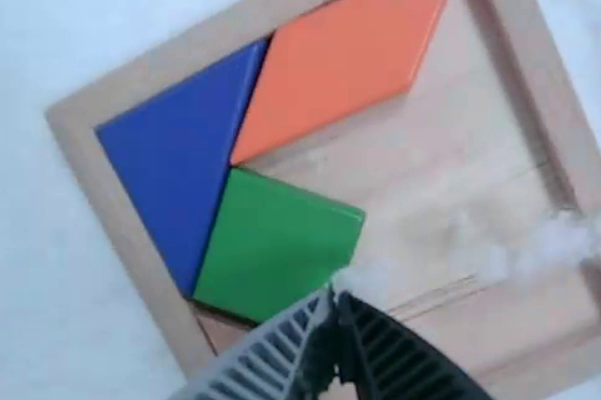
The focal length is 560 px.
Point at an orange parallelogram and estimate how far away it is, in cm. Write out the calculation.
Location: (343, 52)
Opposite edges: (326, 4), (372, 105)
Span in pixels = √((372 - 326)² + (105 - 4)²) = 111 px
Actual span ≈ 2.8 cm
Distance from the camera = focal length × actual span / span in pixels = 560 × 2.8 / 111 = 14.1 cm
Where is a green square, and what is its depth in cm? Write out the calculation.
Location: (274, 241)
Opposite edges: (252, 322), (300, 188)
Span in pixels = √((300 - 252)² + (322 - 188)²) = 142 px
Actual span ≈ 4.0 cm
Distance from the camera = focal length × actual span / span in pixels = 560 × 4.0 / 142 = 15.8 cm
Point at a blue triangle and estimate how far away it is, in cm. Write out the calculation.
Location: (173, 158)
Opposite edges: (98, 128), (228, 168)
Span in pixels = √((228 - 98)² + (168 - 128)²) = 136 px
Actual span ≈ 3.7 cm
Distance from the camera = focal length × actual span / span in pixels = 560 × 3.7 / 136 = 15.2 cm
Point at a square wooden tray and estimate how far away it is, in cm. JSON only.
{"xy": [550, 95], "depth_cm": 14.5}
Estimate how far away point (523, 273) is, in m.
0.155
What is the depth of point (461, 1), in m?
0.143
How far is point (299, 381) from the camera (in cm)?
10.1
